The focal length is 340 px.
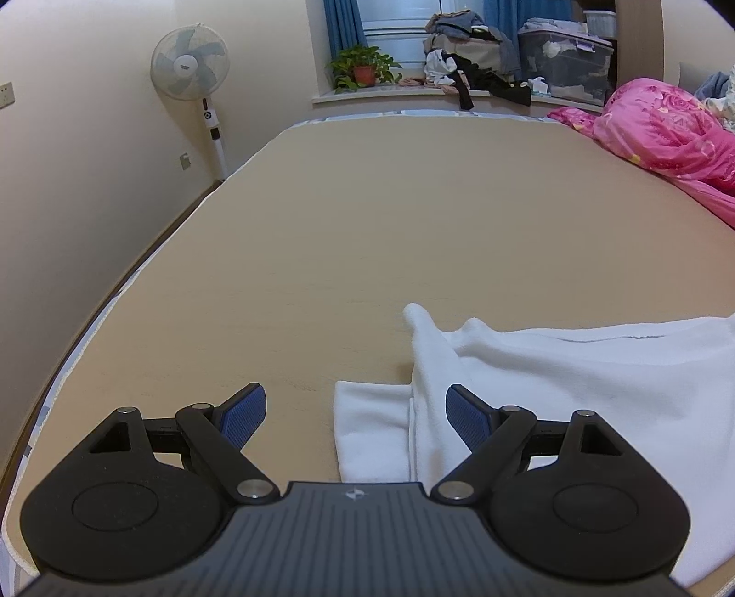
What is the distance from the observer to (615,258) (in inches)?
15.70

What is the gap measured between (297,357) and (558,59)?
7.172ft

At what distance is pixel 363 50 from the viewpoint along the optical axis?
68.09 inches

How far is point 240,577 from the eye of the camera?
0.037 m

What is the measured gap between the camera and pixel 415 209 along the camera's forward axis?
54.7 centimetres

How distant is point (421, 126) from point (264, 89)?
1131mm

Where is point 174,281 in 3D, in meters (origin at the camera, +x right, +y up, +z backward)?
(-0.270, 0.038, -0.463)

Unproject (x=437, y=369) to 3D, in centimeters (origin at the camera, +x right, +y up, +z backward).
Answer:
(5.8, -4.5, -23.7)

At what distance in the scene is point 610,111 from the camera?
822 mm

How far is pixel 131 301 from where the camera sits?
1.438 ft

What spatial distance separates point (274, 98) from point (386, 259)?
5.690 ft

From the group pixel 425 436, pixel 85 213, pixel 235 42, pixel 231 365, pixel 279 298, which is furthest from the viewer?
pixel 235 42

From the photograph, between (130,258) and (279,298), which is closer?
(279,298)

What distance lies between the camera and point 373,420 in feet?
0.801

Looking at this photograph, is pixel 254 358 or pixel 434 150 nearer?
pixel 254 358

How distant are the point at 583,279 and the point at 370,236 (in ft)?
1.004

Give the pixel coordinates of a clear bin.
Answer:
(565, 60)

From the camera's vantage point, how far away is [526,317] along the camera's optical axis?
33.2 centimetres

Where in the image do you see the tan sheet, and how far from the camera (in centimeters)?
(367,220), 53.1 centimeters
